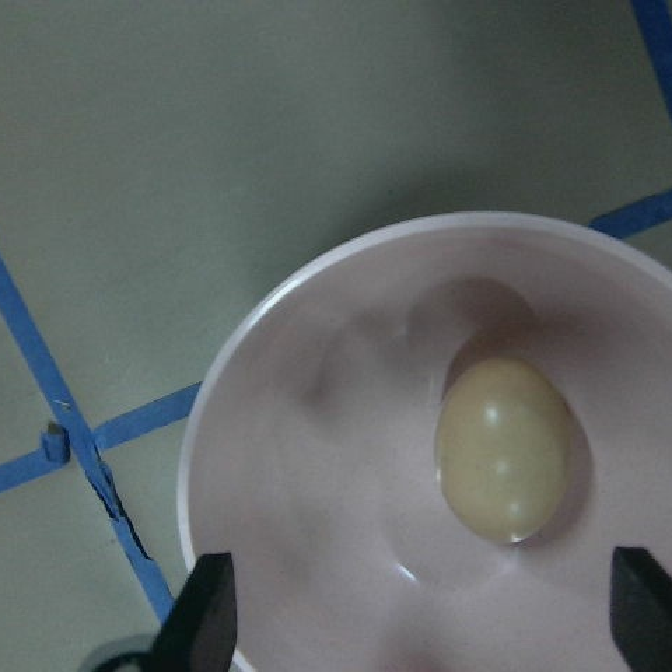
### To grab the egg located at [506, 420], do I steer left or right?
Right.

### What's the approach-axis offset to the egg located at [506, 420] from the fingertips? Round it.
3 cm.

